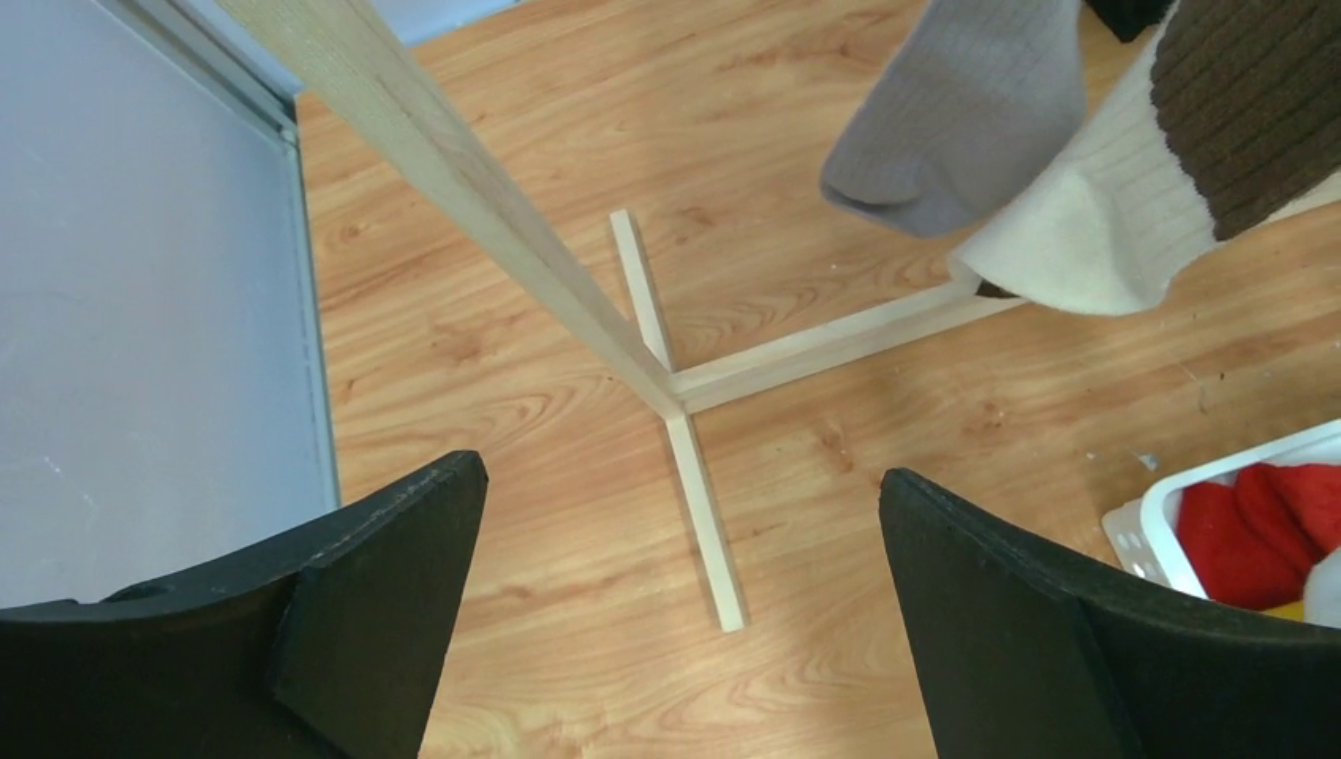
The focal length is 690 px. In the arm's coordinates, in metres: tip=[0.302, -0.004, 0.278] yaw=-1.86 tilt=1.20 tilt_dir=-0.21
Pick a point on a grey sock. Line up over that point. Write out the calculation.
Grey sock: pixel (970, 114)
Where the gripper would land: (778, 559)
Offset right in the image ≈ 0.084 m
Offset up in the image ≈ 0.128 m
Image right, in the arm's axes = (cos(yaw), sin(yaw)) = (cos(-1.86), sin(-1.86)) = (-0.285, -0.958)
Image up, in the arm's axes = (-sin(yaw), cos(yaw)) = (0.958, -0.285)
Move = offset right × image right + offset up × image up = 0.084 × (-0.285, -0.958) + 0.128 × (0.958, -0.285) = (0.099, -0.117) m
Target = tip + move = (0.302, -0.004) + (0.099, -0.117) = (0.401, -0.121) m
Length of the move = √(0.099² + (-0.117)²) = 0.153 m
Lined up before moving (within 0.02 m)? 0.153 ≥ 0.02, so no
